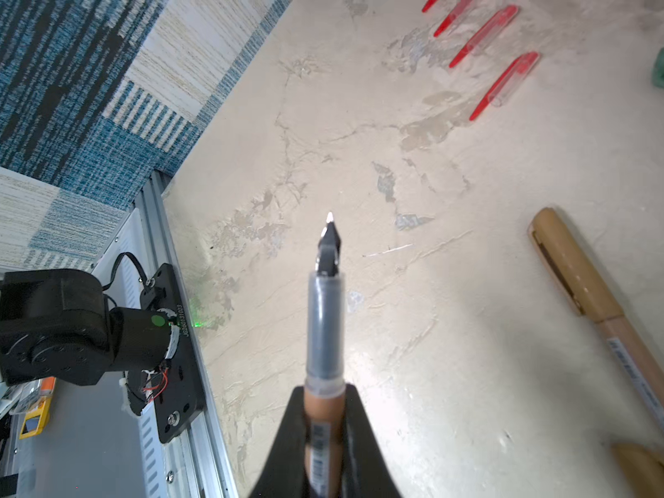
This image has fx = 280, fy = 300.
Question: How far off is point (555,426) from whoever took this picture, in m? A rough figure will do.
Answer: 0.14 m, roughly.

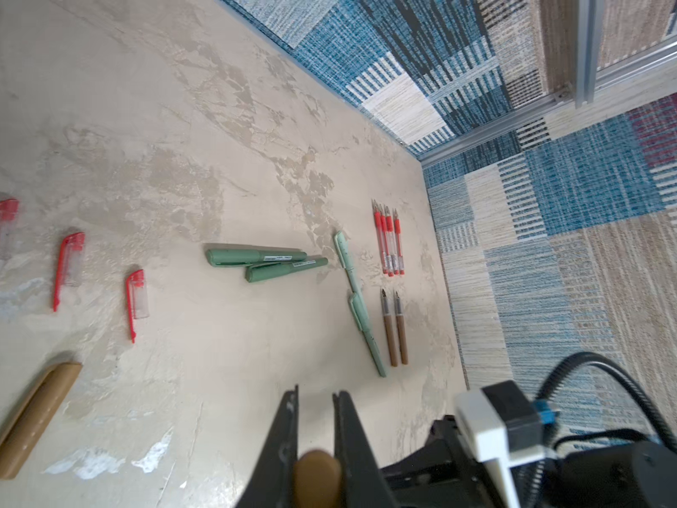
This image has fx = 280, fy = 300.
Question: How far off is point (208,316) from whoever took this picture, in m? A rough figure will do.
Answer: 0.26 m, roughly.

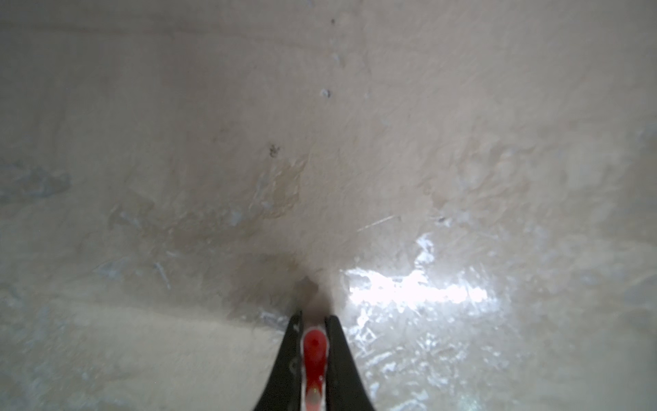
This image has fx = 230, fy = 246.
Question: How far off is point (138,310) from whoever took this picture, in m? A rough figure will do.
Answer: 0.10 m, roughly.

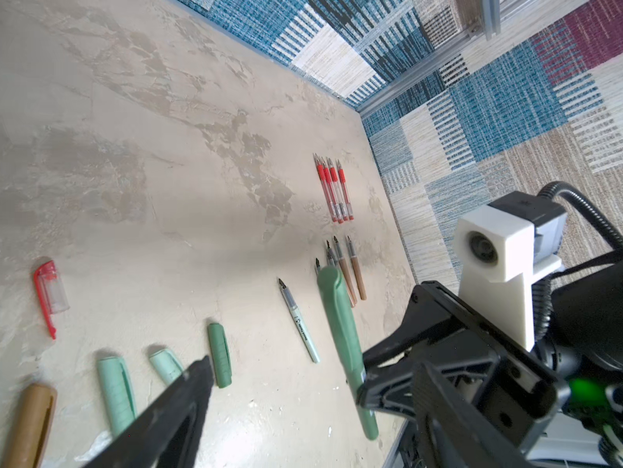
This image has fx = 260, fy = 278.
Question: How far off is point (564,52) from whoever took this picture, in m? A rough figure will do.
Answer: 0.59 m, roughly.

